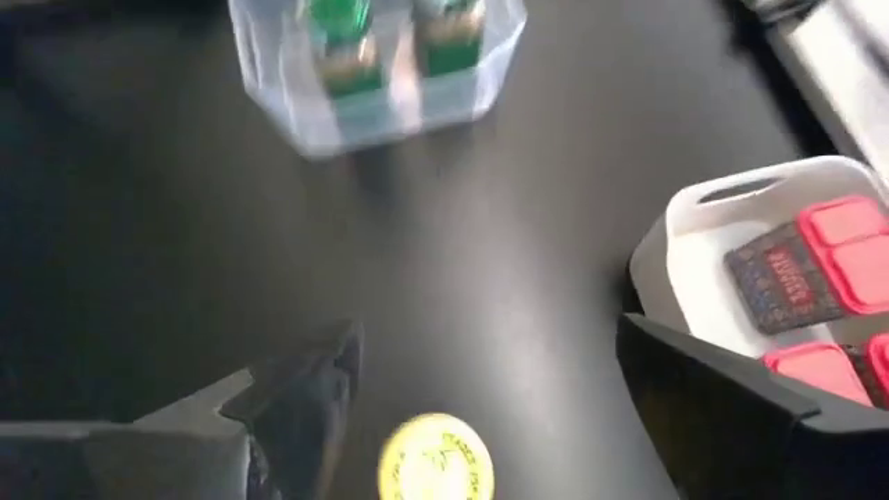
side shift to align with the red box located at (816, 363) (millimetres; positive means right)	184
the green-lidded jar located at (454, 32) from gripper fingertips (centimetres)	26
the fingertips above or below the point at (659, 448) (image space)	above
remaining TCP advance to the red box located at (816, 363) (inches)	4
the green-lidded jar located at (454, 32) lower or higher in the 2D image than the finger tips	higher
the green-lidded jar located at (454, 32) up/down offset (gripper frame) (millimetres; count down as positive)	-89
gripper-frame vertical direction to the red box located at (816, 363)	down
